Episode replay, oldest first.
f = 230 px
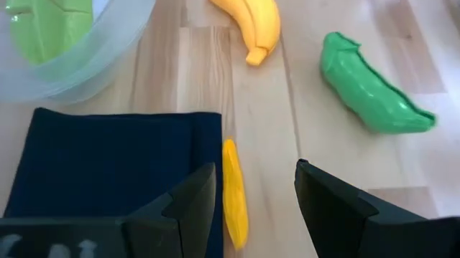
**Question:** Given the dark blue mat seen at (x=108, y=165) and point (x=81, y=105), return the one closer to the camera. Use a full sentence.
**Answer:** In the comparison between the dark blue mat seen at (x=108, y=165) and point (x=81, y=105), the closer to the camera is the dark blue mat seen at (x=108, y=165).

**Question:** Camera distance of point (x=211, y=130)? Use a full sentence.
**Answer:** The distance from the camera to point (x=211, y=130) comes out to 16.5 cm.

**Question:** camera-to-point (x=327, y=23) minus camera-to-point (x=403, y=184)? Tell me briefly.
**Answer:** Depth-wise, point (x=327, y=23) exceeds point (x=403, y=184) by 5.3 cm.

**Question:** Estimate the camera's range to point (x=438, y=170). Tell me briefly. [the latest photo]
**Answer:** Along the camera's viewing axis, point (x=438, y=170) is 16.7 cm out.

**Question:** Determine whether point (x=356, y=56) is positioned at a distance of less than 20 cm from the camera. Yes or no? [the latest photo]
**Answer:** yes

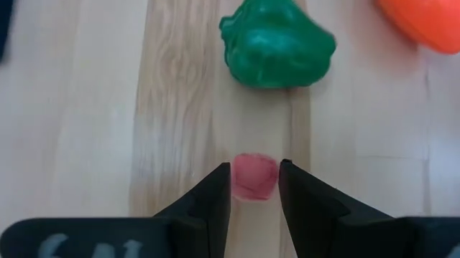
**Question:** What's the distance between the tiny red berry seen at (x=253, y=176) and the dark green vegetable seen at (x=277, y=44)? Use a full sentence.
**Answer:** The tiny red berry seen at (x=253, y=176) and the dark green vegetable seen at (x=277, y=44) sit about 6.8 cm from each other.

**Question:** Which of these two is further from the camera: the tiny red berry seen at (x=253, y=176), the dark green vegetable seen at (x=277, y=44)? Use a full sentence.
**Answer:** Between the dark green vegetable seen at (x=277, y=44) and the tiny red berry seen at (x=253, y=176), the one that lies farther from the camera is the tiny red berry.

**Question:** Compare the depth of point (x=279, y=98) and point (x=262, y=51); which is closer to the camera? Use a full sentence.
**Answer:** From the camera's viewpoint, the closer of point (x=279, y=98) and point (x=262, y=51) is point (x=262, y=51).

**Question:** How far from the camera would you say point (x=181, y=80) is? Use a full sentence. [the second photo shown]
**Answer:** By my estimate, point (x=181, y=80) is 14.4 cm from the camera.

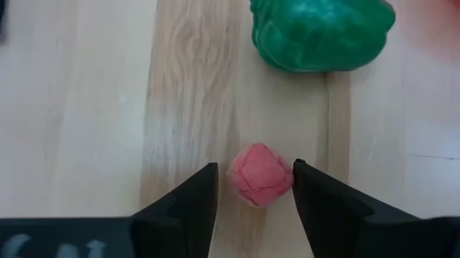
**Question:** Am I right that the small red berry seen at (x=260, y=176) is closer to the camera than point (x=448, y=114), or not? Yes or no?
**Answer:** yes

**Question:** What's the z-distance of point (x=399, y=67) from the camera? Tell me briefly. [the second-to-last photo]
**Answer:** Point (x=399, y=67) sits 14.7 cm from the camera.

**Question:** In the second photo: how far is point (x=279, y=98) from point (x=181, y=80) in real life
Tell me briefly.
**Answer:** The distance separating point (x=181, y=80) and point (x=279, y=98) is roughly 6.1 cm.

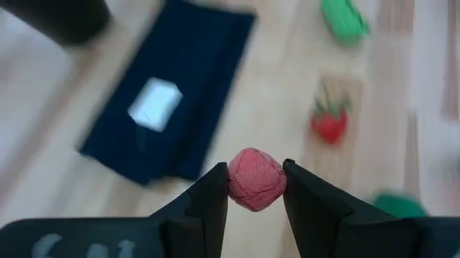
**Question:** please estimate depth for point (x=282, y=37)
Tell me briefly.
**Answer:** The distance between the lens and point (x=282, y=37) is 27.7 cm.

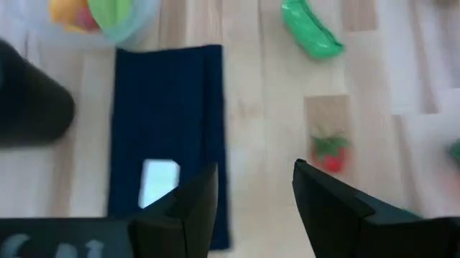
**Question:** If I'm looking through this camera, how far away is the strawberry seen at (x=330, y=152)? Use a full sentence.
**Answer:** In this image, the depth of the strawberry seen at (x=330, y=152) is roughly 21.4 cm.

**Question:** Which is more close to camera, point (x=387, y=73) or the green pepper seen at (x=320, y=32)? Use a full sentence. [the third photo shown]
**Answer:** Of point (x=387, y=73) and the green pepper seen at (x=320, y=32), nearest the camera position is the green pepper seen at (x=320, y=32).

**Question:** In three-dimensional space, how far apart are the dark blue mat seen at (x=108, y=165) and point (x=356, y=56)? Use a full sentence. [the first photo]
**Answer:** In the real scene, the dark blue mat seen at (x=108, y=165) and point (x=356, y=56) are separated by 18.6 cm, point to point.

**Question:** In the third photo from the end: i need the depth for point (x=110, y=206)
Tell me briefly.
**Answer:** The z-distance from the camera to point (x=110, y=206) is 11.8 cm.

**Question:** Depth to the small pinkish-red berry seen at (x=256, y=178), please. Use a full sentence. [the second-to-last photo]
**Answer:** The scene depth at the small pinkish-red berry seen at (x=256, y=178) is 9.4 cm.

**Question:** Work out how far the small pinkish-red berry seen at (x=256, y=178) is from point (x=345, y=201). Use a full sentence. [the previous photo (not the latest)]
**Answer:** The straight-line distance between the small pinkish-red berry seen at (x=256, y=178) and point (x=345, y=201) is 3.6 cm.

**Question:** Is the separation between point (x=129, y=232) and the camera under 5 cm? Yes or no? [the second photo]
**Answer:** yes

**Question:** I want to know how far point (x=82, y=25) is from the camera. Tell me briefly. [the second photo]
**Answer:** Point (x=82, y=25) has a depth from the camera of 14.9 cm.

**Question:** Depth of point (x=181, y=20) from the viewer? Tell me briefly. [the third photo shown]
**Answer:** Measured from the camera, point (x=181, y=20) is 12.6 cm away.

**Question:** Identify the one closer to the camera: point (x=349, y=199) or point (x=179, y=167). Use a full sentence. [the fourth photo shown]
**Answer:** From the camera's viewpoint, the closer of point (x=349, y=199) and point (x=179, y=167) is point (x=349, y=199).

